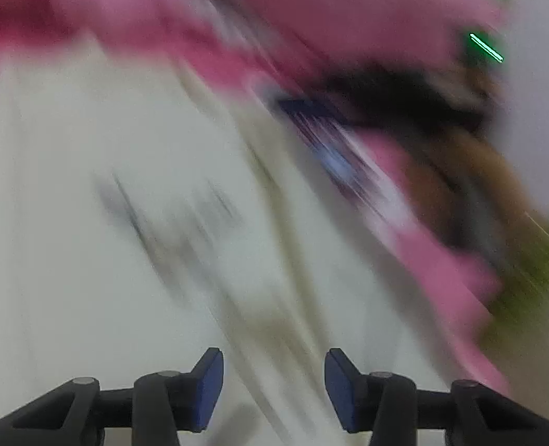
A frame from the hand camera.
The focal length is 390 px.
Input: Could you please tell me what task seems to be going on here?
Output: It looks like a pale cloth is being handled or folded on a pink surface.
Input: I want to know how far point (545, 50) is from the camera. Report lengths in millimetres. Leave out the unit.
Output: 1138
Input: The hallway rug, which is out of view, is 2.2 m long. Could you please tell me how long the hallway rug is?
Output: 2.2 m
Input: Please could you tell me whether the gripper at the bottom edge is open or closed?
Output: It is open.
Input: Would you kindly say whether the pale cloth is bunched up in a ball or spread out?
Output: It is mostly spread out, with some creases or folds.
